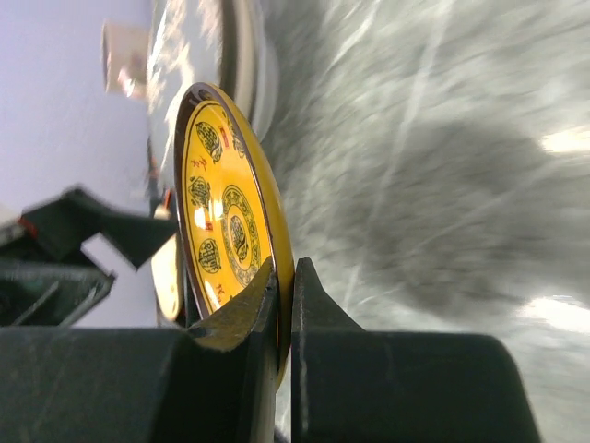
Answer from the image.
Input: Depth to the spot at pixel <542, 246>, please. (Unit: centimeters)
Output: 15.3
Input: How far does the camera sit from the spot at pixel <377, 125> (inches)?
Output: 9.0
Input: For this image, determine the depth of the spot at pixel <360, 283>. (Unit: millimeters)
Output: 252
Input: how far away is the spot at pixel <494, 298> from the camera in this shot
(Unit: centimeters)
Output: 17.2
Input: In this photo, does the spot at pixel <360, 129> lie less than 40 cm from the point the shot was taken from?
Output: Yep
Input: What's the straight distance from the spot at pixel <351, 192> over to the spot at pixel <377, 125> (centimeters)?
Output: 4.9
